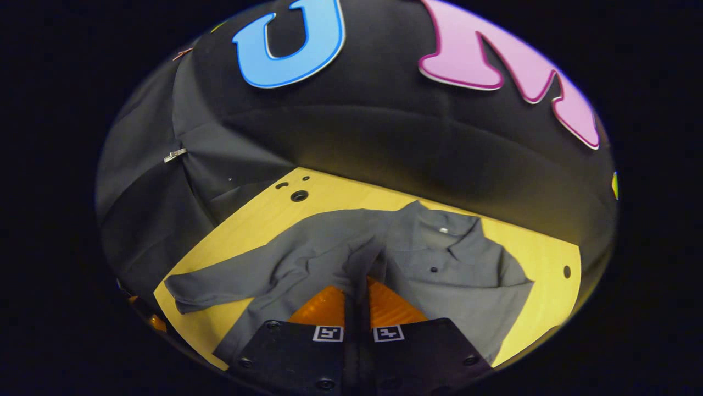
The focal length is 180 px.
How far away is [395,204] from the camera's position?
444 millimetres

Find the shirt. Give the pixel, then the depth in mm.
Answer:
[439,275], 273 mm

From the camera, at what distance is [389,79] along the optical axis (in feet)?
0.691

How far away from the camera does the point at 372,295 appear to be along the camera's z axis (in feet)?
0.359

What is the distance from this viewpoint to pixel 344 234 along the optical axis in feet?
1.212

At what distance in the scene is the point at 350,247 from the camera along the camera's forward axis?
0.340 metres

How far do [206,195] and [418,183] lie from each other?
2.997 ft

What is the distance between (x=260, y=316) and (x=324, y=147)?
455 millimetres

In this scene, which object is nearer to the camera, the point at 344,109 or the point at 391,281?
the point at 391,281

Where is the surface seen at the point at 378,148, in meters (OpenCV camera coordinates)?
(0.055, -0.133, 0.361)

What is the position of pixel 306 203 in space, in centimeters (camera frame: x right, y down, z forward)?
(-13.0, 0.3, 48.3)

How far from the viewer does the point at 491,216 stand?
1.180ft

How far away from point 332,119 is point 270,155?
0.356 m

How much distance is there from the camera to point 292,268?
0.955 ft

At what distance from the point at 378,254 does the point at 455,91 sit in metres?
0.345

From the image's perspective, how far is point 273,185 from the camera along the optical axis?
0.586m

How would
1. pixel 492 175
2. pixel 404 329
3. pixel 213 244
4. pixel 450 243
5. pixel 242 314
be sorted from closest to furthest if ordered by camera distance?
pixel 404 329 → pixel 242 314 → pixel 492 175 → pixel 450 243 → pixel 213 244

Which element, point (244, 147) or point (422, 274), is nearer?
point (422, 274)
